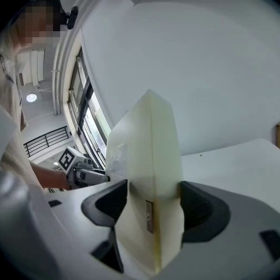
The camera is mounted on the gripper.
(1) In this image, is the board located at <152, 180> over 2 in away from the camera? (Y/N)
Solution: Y
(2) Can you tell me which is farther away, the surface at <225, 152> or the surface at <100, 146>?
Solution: surface at <100, 146>
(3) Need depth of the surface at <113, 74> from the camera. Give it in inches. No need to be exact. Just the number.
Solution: 29
